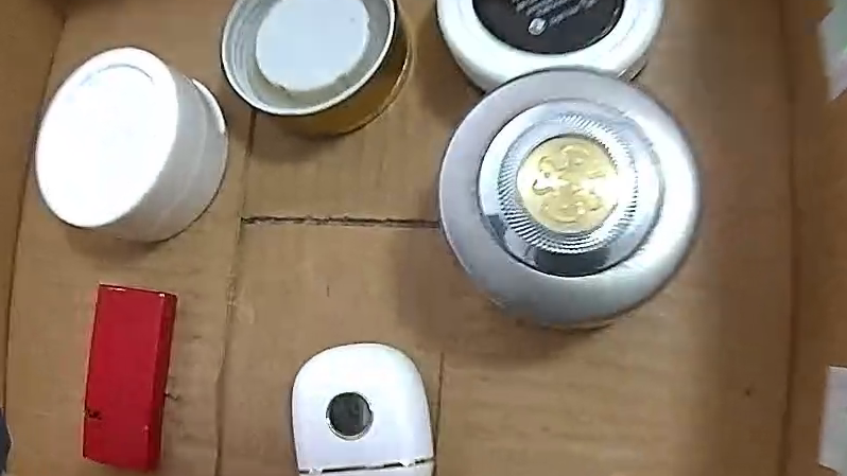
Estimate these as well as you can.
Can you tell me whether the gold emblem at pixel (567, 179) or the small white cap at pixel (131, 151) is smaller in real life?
The gold emblem
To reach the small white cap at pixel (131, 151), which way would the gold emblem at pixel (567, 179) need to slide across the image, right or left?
Left
